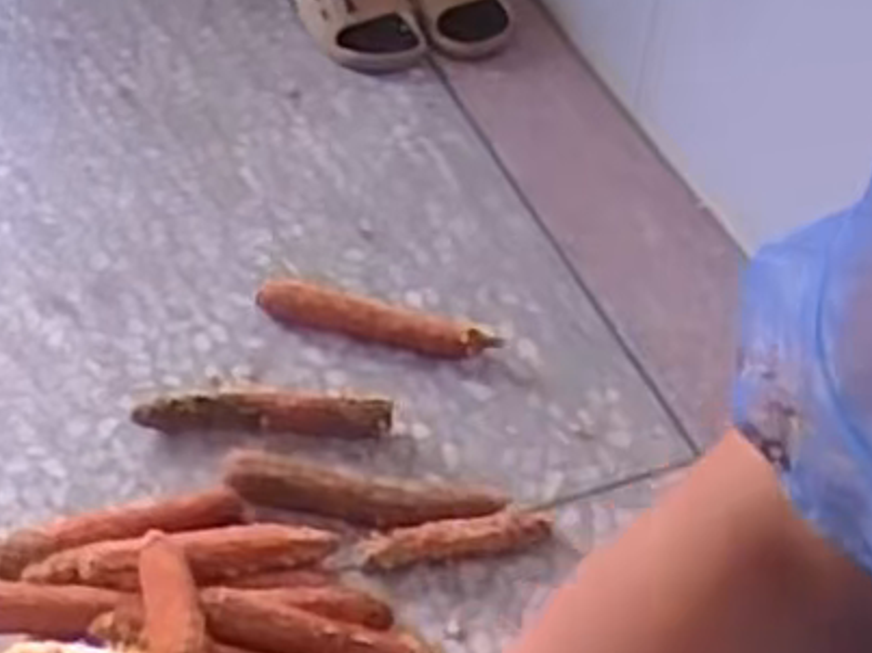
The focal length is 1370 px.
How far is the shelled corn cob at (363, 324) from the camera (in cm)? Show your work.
Opposite edges: (255, 294), (497, 347)
Physical size ≈ 21.8 cm
Apparent size = √((497 - 255)² + (347 - 294)²) = 248 px
Distance = focal length × physical size / apparent size = 1370 × 21.8 / 248 = 120.4 cm
